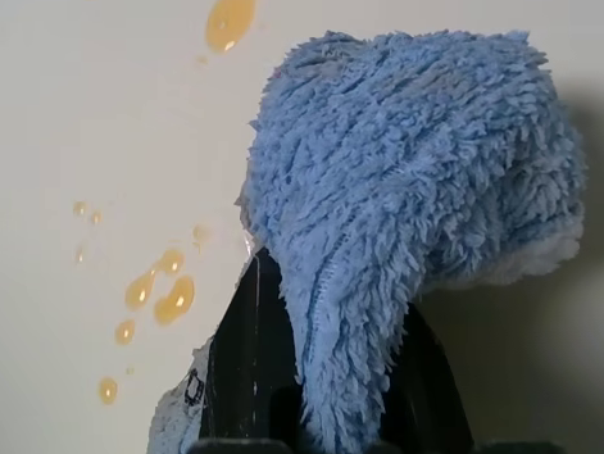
> Measure the surface at (516, 163) to the surface at (218, 416), straight line. Report lengths in cm.
7 centimetres
> Could you work out the distance between the surface at (325, 318) and the surface at (296, 280) (cm)?
1 centimetre
> What's the z-distance of the surface at (516, 163) from the camera (cm)?
9 centimetres
> Camera-to-surface at (219, 384) range (cm)?
8 centimetres
